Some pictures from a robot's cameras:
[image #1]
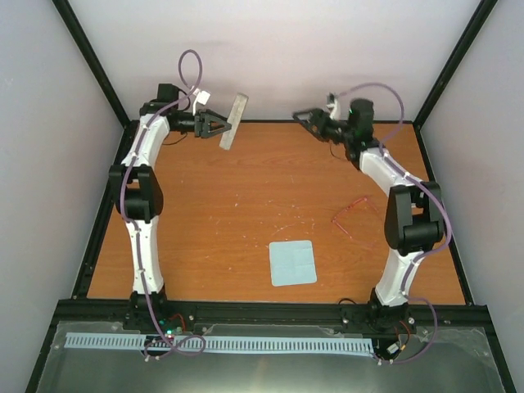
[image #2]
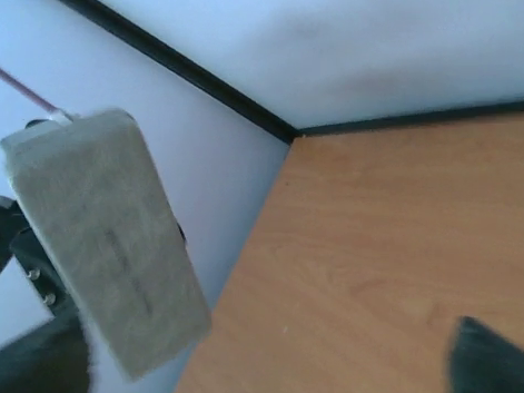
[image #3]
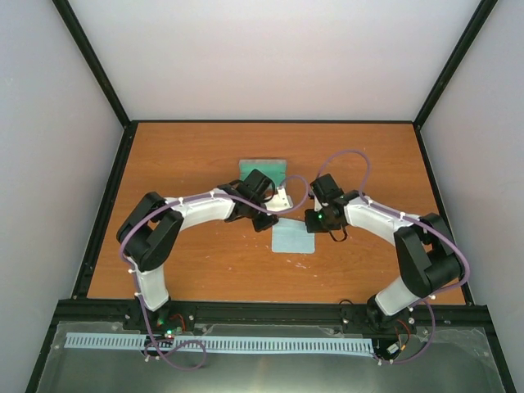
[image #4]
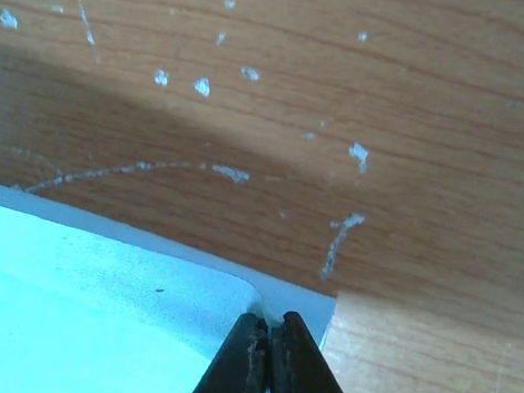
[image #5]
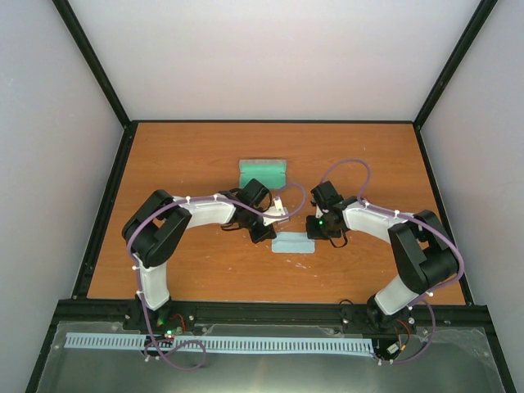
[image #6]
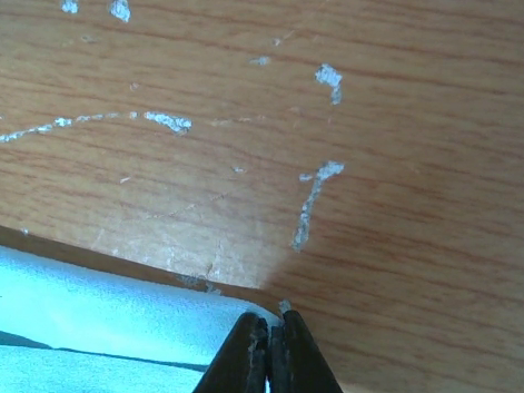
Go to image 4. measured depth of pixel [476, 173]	10.5 cm.
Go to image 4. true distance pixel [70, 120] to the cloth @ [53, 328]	6.8 cm.
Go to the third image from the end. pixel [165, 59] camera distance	11.8 cm.
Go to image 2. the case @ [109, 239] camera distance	23.4 cm.
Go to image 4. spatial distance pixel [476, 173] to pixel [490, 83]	2.2 cm.
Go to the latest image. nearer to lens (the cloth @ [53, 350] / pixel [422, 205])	Pixel [422, 205].
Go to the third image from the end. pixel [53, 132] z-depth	13.1 cm.
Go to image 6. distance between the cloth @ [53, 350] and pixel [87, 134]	5.8 cm.
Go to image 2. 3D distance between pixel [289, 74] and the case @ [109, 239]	45.7 cm.
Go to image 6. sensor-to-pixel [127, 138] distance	9.5 cm.
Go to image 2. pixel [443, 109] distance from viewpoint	51.4 cm.
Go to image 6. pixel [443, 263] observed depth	8.5 cm.
